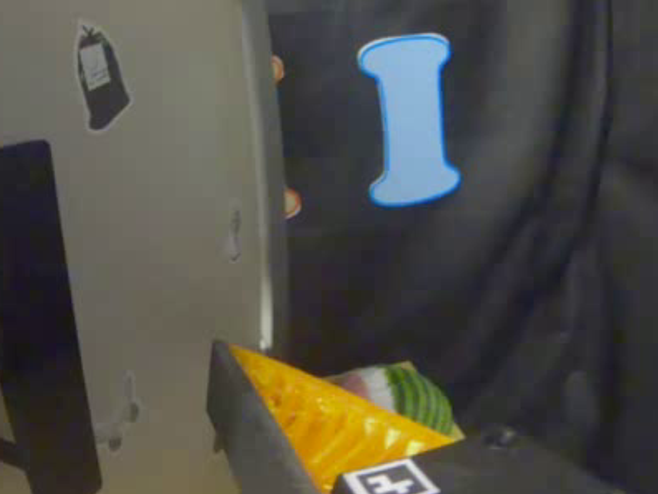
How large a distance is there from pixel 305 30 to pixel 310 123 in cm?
17.9

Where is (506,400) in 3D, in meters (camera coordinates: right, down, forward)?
(0.457, 0.421, 1.211)

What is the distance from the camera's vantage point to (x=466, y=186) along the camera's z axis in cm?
96.9

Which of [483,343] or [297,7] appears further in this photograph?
[483,343]

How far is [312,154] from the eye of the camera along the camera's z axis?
36.40 inches

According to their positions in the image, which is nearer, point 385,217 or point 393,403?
point 393,403

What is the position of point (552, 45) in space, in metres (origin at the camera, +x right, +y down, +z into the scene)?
(0.444, -0.365, 0.880)

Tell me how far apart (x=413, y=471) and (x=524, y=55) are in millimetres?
955

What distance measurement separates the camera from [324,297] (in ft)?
3.39

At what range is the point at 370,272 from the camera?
1.02m

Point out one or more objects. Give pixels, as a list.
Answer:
- pale cabinet door [0,20]
- black handle [29,329]

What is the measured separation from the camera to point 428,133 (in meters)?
0.93

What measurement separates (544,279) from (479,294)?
15.1 cm

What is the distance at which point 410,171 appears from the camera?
3.112ft

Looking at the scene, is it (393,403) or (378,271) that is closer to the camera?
(393,403)

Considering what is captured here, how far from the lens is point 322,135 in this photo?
91.3 centimetres

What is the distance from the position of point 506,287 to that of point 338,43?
62.4 centimetres

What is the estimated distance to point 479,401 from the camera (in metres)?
1.20
